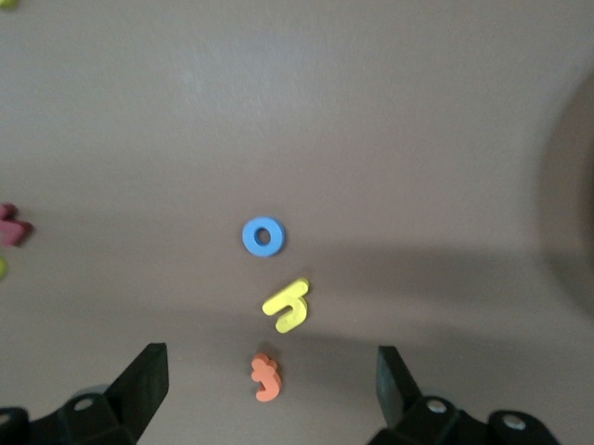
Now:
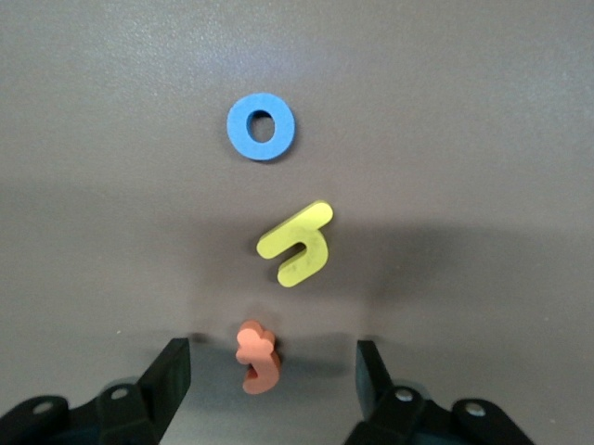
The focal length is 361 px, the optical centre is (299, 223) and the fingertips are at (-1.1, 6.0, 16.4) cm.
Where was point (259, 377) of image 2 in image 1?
[267, 390]
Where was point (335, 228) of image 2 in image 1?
[312, 294]
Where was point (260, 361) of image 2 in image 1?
[267, 379]
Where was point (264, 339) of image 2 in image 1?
[268, 366]
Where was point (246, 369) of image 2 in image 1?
[258, 385]
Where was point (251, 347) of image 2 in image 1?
[261, 370]
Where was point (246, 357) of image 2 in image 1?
[257, 377]
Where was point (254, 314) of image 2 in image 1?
[263, 349]
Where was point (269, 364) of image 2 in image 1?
[273, 382]
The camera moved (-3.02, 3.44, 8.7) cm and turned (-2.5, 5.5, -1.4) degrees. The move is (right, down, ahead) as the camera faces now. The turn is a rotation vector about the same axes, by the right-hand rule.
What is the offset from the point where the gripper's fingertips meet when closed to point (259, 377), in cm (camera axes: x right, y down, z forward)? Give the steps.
In image 1: (267, 390)
Lens distortion: small
Without the rotation = (267, 390) rotated by (2.5, -5.5, 1.4) degrees = (229, 372)
Shift in x = 229 - 259 = -30 px
Pixels from centre = 229 - 299 = -70 px
Depth = (focal length * move right - pixels from centre * move ahead) / shift = (361 * (-3.02) - (-70) * 8.7) / (-30) = (-1090.22 - (-609)) / (-30) = -481.22 / (-30) = 16.0 cm
Right of the camera = (x - centre x) * depth / focal length = (259 - 299) * 16.0 / 361 = -1.8 cm
Down from the camera = (y - centre y) * depth / focal length = (377 - 223) * 16.0 / 361 = 6.8 cm
From the fingertips = (right, down, depth) - fingertips = (-1.8, 6.8, 16.0) - (-1.1, 6.0, 16.4) = (-0.7, 0.8, -0.4) cm
Between the fingers? yes
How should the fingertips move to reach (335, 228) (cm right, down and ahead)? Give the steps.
In image 1: (312, 294)
Lens distortion: small
Without the rotation = (312, 294) rotated by (2.5, -5.5, 1.4) degrees = (276, 278)
Shift in x = 276 - 335 = -59 px
Pixels from centre = 276 - 299 = -23 px
Depth = (focal length * move right - pixels from centre * move ahead) / shift = (361 * (-3.02) - (-23) * 8.7) / (-59) = (-1090.22 - (-200.1)) / (-59) = -890.12 / (-59) = 15.1 cm
Right of the camera = (x - centre x) * depth / focal length = (335 - 299) * 15.1 / 361 = 1.5 cm
Down from the camera = (y - centre y) * depth / focal length = (228 - 223) * 15.1 / 361 = 0.2 cm
From the fingertips = (right, down, depth) - fingertips = (1.5, 0.2, 15.1) - (-1.1, 6.0, 16.4) = (2.6, -5.8, -1.3) cm
Between the fingers? no
